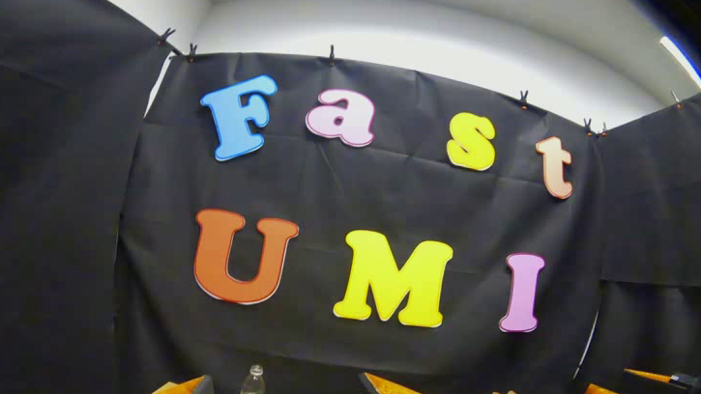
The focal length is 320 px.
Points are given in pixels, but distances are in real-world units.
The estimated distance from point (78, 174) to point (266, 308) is 690mm.
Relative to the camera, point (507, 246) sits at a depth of 902mm.
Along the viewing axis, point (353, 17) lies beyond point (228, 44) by 239mm.
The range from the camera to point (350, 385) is 733mm.
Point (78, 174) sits 590mm from the camera.
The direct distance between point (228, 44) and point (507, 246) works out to 1282mm.
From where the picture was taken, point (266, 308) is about 779mm away.
